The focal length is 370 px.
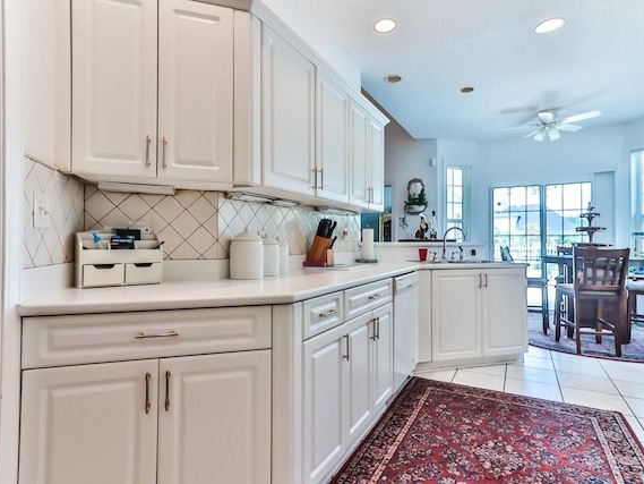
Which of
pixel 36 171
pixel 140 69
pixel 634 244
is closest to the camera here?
pixel 36 171

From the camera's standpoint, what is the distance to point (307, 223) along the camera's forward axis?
2.82 m

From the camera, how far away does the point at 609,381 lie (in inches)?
112

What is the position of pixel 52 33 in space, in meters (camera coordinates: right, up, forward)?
(-1.05, 0.81, 1.43)

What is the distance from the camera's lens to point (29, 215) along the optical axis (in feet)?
4.04

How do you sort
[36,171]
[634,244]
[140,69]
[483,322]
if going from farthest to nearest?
[634,244] → [483,322] → [140,69] → [36,171]

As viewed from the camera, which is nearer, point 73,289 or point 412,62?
point 73,289

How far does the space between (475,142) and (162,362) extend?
250 inches

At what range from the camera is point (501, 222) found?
628 cm

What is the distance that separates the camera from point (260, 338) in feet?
4.33

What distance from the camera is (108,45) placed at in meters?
1.52

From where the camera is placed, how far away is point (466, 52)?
125 inches

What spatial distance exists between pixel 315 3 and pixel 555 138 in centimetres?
387

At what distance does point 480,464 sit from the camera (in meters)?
1.79

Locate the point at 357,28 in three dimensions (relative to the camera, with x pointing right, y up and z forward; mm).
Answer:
(267, 1624, 2821)

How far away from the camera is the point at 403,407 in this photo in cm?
239

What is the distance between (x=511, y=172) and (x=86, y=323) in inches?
254

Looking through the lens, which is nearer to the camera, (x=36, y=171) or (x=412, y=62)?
(x=36, y=171)

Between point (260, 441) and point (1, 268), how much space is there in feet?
3.20

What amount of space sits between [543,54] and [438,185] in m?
2.86

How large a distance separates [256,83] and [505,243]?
565cm

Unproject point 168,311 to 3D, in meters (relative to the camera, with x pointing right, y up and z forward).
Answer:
(-0.51, -0.23, 1.21)

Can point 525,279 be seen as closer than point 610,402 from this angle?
No
